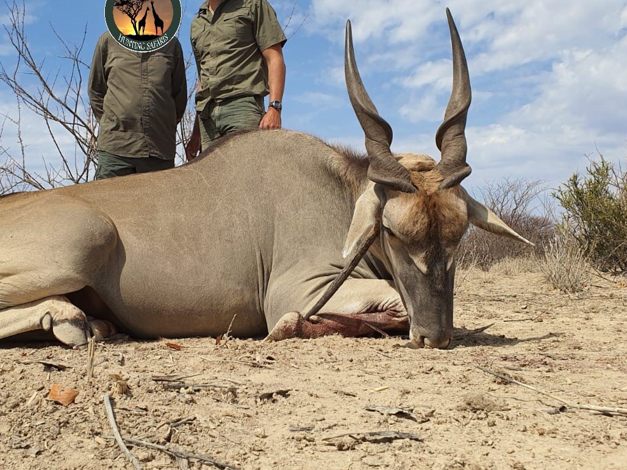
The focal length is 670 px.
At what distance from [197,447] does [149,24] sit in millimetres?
5024

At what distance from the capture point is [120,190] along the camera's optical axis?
4.75m

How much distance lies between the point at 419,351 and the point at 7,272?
104 inches

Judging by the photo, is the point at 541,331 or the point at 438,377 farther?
the point at 541,331

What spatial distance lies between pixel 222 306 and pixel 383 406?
2185 mm

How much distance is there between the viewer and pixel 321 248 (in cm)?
475

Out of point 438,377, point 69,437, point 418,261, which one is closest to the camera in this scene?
point 69,437

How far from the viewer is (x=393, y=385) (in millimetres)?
2947

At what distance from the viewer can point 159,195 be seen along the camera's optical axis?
4.75 m

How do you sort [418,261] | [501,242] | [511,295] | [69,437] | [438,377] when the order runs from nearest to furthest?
1. [69,437]
2. [438,377]
3. [418,261]
4. [511,295]
5. [501,242]

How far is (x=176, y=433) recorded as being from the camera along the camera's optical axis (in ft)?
7.29

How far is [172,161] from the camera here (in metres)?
6.33

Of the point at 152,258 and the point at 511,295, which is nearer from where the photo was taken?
the point at 152,258

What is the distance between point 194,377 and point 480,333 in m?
2.46

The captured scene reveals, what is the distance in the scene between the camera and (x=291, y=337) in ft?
13.9

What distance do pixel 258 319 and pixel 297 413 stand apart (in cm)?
230

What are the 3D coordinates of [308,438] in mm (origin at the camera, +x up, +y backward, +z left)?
(-694, -2272, 19)

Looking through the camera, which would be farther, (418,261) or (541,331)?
(541,331)

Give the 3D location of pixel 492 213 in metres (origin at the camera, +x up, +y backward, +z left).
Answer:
(0.14, -4.44, -1.17)

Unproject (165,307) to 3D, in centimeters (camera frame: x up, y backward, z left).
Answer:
(-49, -447, 101)

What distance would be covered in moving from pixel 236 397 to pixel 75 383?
25.8 inches

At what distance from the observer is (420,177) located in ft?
13.9

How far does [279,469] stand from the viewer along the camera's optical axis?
206 centimetres
